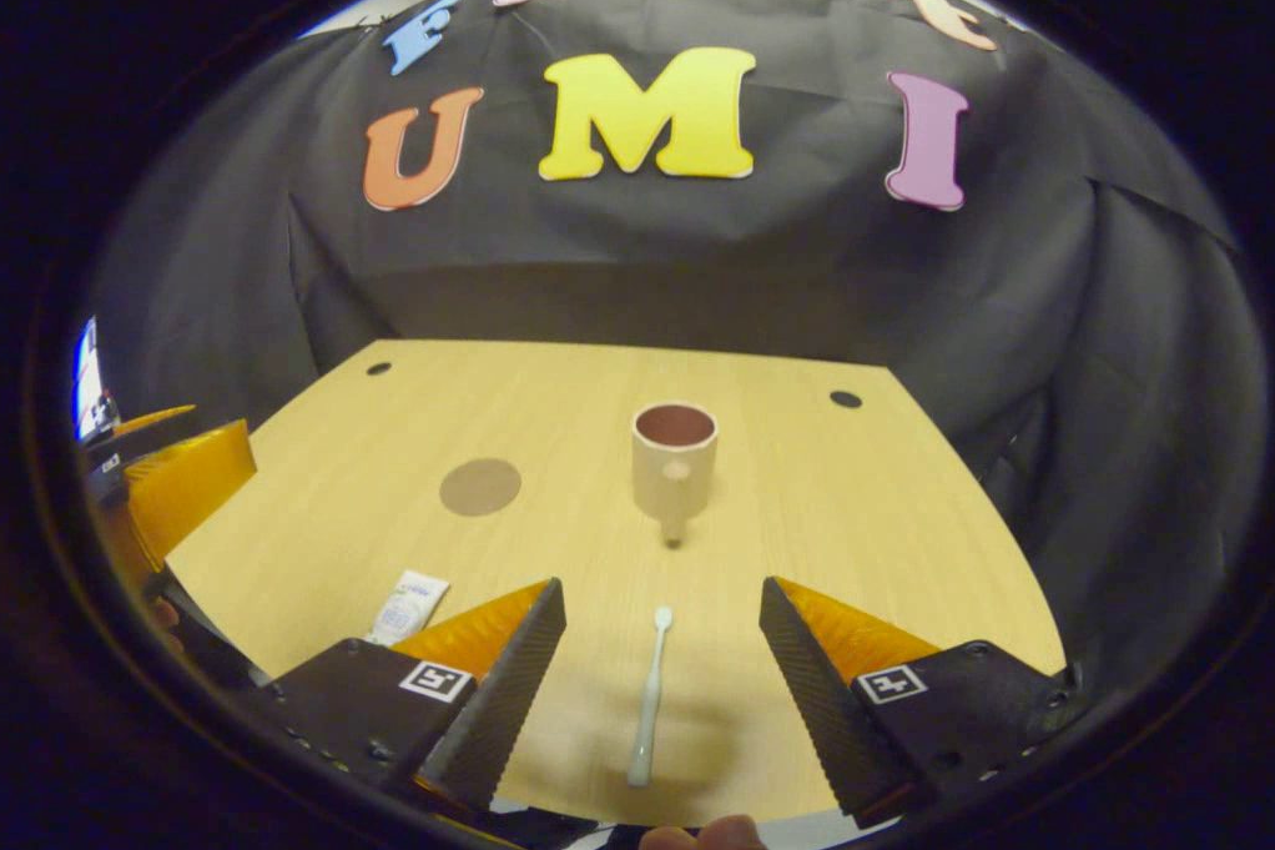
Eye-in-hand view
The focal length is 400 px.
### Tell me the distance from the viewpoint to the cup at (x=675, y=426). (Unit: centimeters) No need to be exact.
Somewhere near 39 centimeters.

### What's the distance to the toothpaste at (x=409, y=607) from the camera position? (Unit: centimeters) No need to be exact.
The camera is 23 centimeters from the toothpaste at (x=409, y=607).

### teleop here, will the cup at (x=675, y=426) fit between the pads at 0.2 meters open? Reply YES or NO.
YES

